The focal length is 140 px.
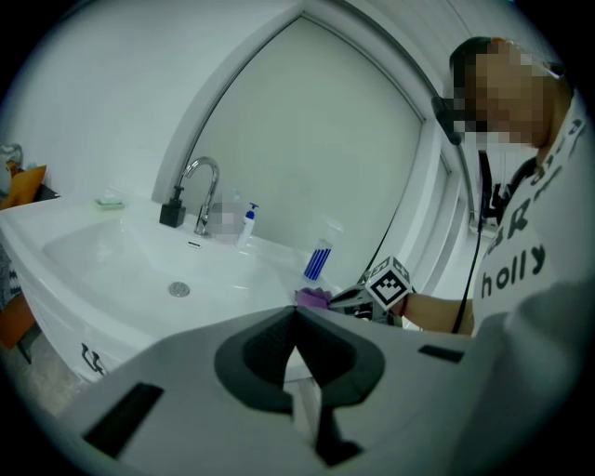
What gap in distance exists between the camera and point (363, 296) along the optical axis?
27.1cm

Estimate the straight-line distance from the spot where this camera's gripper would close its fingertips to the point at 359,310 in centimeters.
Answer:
22.7

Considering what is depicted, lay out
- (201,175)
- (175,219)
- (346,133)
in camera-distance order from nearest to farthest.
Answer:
(175,219), (201,175), (346,133)

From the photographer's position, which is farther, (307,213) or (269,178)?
(307,213)

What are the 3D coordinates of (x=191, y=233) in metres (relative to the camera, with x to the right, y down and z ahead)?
(-0.366, -0.015, 0.431)

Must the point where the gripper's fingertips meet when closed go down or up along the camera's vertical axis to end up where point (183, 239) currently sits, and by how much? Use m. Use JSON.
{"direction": "up", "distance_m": 0.049}

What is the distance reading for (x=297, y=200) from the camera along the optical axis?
2.614 feet

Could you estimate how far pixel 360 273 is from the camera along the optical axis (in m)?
1.22

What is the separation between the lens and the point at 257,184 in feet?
2.29

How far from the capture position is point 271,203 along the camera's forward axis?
2.477ft

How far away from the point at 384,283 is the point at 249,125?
0.85 m

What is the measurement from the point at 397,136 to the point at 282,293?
1474 mm

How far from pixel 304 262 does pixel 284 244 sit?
246 millimetres

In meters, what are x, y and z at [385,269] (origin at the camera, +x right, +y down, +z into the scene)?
(0.166, 0.058, 0.230)

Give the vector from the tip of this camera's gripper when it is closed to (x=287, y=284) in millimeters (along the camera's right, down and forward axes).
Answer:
(-32, 96, 323)

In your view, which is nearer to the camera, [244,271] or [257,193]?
[244,271]

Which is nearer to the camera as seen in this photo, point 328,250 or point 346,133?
point 328,250

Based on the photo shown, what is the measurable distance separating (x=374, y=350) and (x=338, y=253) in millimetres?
1040

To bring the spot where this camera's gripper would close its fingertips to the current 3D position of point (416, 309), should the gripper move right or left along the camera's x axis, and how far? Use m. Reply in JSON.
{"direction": "right", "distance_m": 0.237}

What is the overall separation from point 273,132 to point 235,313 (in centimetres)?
83.6

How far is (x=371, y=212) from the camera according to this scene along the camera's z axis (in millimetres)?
1023

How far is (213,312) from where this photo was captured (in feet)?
1.13

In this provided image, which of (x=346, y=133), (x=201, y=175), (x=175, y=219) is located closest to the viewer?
(x=175, y=219)

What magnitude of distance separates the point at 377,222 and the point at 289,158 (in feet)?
2.88

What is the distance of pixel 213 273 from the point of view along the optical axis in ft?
1.47

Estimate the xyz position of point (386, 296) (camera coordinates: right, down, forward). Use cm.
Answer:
(16.9, 10.8, 22.3)

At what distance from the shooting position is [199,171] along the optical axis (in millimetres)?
580
